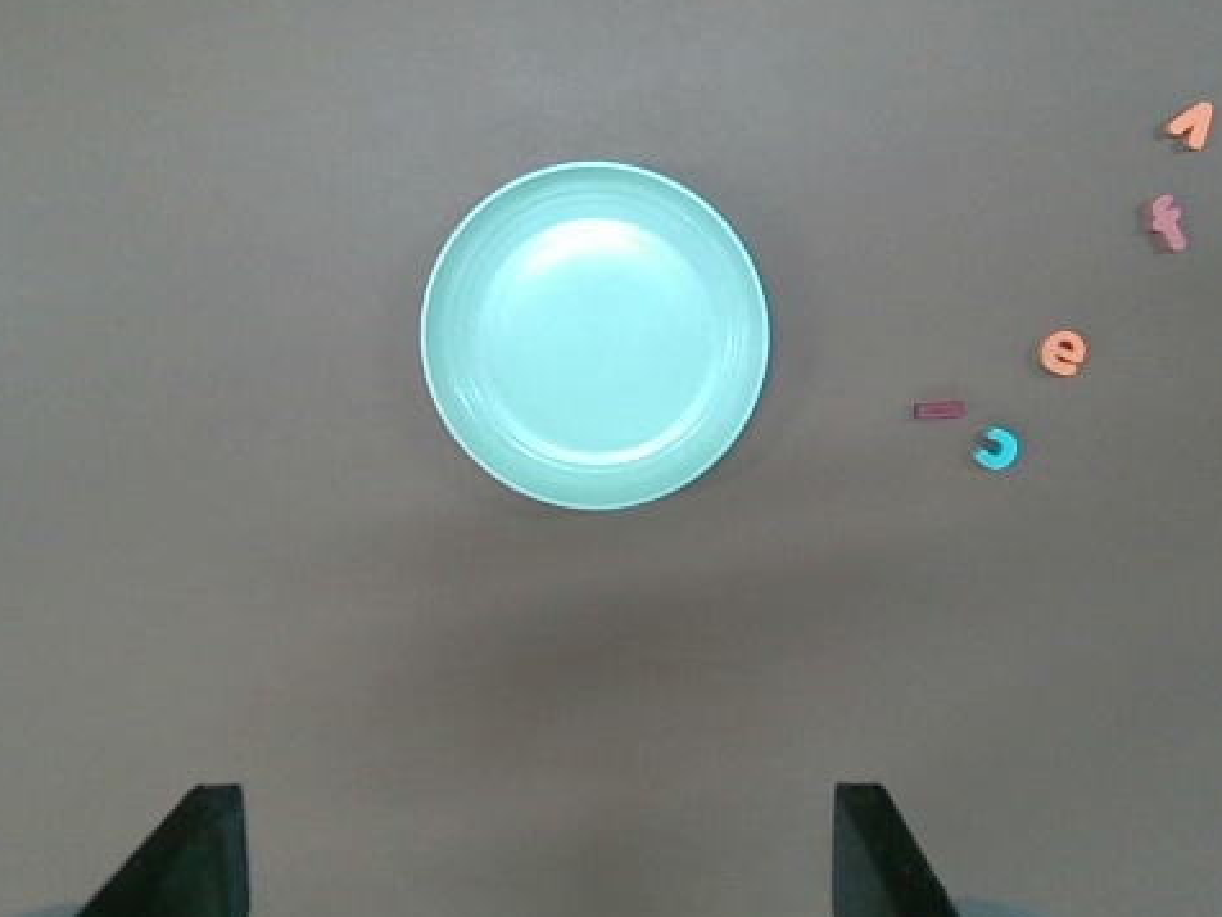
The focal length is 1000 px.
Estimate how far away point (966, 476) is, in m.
0.60
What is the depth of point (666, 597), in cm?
61.4
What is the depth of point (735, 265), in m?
0.56
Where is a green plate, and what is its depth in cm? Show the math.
Location: (594, 322)
Opposite edges: (422, 335), (768, 335)
Size in the image = 768 - 422 = 346 px
Real size ≈ 19.7 cm
Depth = focal length * real size / size in the image = 1000 * 19.7 / 346 = 56.9 cm
